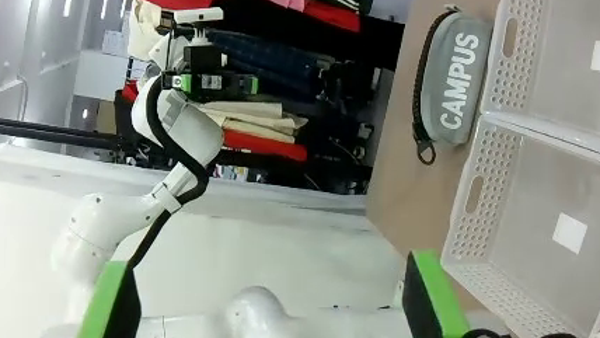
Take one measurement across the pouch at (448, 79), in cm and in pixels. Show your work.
True size ≈ 23.7 cm
Endpoints: (432, 163), (462, 12)
Size in pixels = √((462 - 432)² + (163 - 12)²) = 154 px
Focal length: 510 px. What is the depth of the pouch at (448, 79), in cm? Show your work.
Distance = focal length × true size / size in pixels = 510 × 23.7 / 154 = 78.5 cm
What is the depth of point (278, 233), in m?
2.020
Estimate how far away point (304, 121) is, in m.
2.093
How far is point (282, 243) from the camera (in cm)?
203.1
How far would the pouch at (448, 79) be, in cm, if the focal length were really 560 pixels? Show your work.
Distance = focal length × true size / size in pixels = 560 × 23.7 / 154 = 86.2 cm
